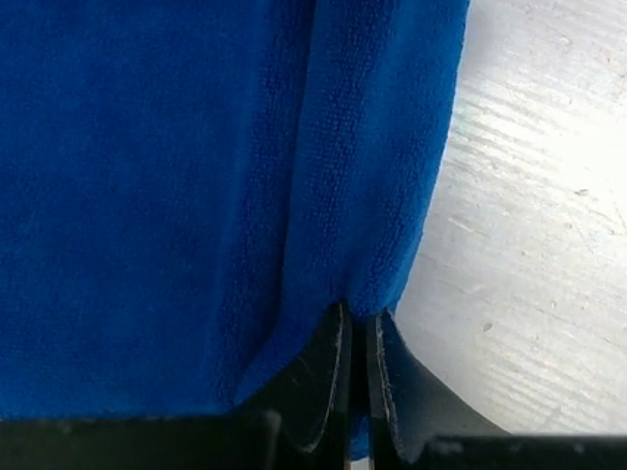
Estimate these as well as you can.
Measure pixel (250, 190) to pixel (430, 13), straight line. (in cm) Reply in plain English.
The real-world distance between pixel (250, 190) and pixel (430, 13) is approximately 6.5 cm.
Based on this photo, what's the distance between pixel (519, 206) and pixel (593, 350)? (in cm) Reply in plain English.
Taking depth into account, pixel (519, 206) and pixel (593, 350) are 4.8 cm apart.
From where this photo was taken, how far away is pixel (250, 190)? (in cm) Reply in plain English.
Looking through the camera, pixel (250, 190) is about 16.0 cm away.
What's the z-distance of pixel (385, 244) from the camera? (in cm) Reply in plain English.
Pixel (385, 244) has a depth from the camera of 14.3 cm.
